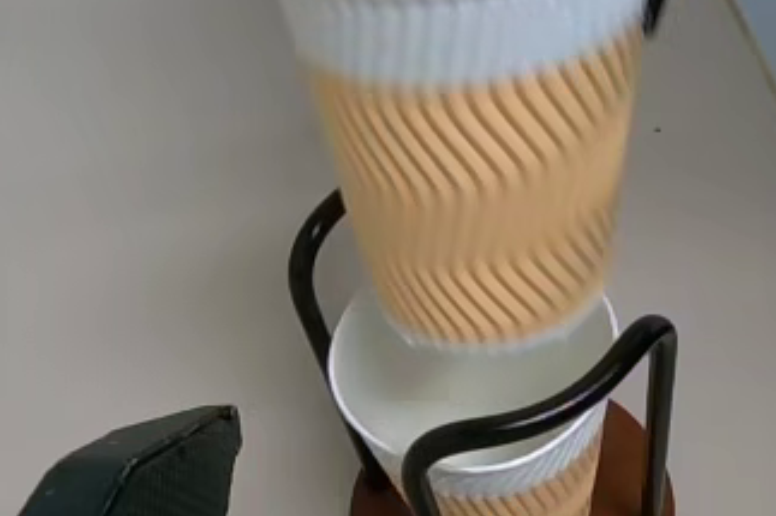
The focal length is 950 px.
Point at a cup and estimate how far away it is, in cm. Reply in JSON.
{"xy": [467, 44], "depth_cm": 14.6}
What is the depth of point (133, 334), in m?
0.38
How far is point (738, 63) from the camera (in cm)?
42.9
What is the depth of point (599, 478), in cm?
30.9
